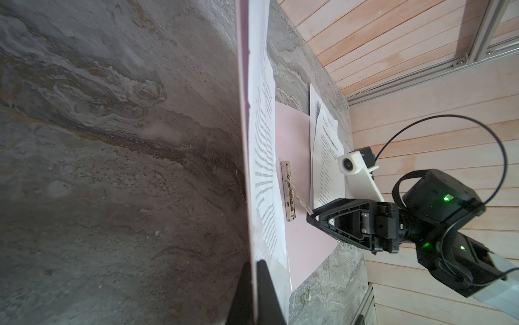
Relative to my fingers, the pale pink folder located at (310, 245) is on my right.
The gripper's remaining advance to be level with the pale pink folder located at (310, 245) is 7.8 inches.
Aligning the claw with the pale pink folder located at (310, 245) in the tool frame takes 4.6 inches to the right and 8.1 inches down.
